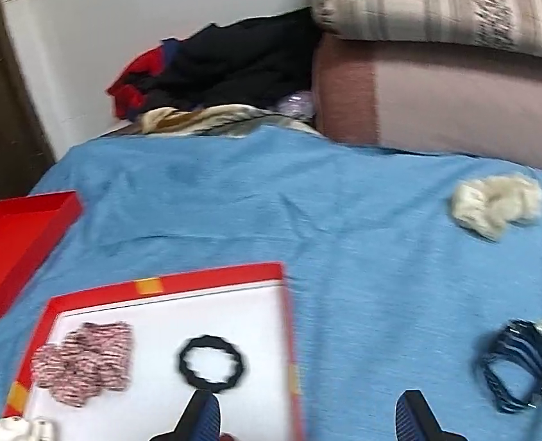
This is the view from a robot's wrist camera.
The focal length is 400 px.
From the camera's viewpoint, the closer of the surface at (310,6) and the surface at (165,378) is the surface at (165,378).
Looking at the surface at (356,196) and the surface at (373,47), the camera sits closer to the surface at (356,196).
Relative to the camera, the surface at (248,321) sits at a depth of 0.346 metres.
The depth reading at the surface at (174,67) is 0.779 metres.
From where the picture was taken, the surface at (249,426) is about 0.261 metres away.
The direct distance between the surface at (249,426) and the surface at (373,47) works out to 0.578 metres.
